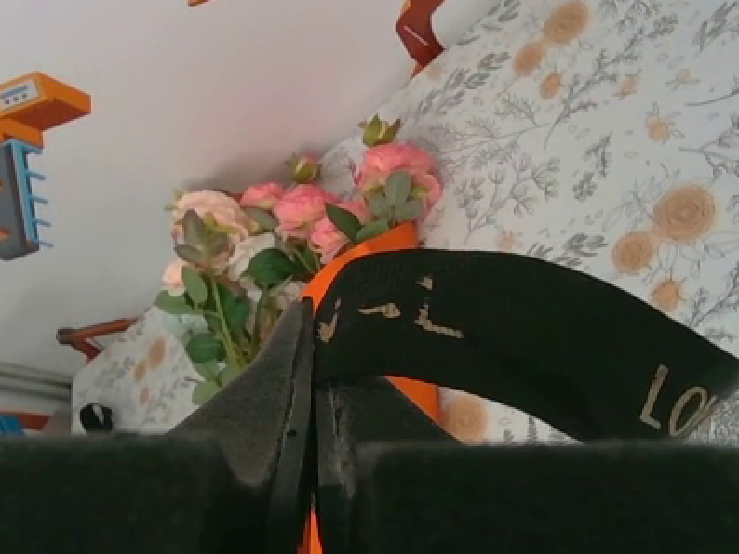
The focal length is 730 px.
[request] What is the depth value of point 376,136?
(A) 1415 millimetres
(B) 654 millimetres
[reply] B
[request] In this image, is point 190,322 over 2000 millimetres away from the camera?
(A) No
(B) Yes
[reply] A
[request] Which one is less deep in the scene, point 356,383 or point 648,127?
(A) point 648,127
(B) point 356,383
[reply] B
[request] how far is it point 376,136 to point 190,322
(A) 276 millimetres
(B) 580 millimetres
[reply] A
